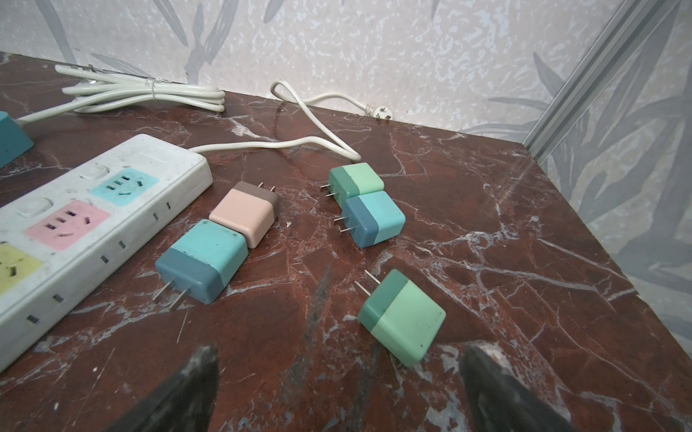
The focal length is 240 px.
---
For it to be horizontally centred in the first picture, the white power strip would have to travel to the right.
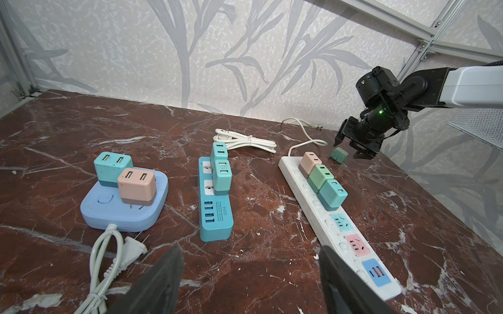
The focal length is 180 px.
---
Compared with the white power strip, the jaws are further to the left in the image.
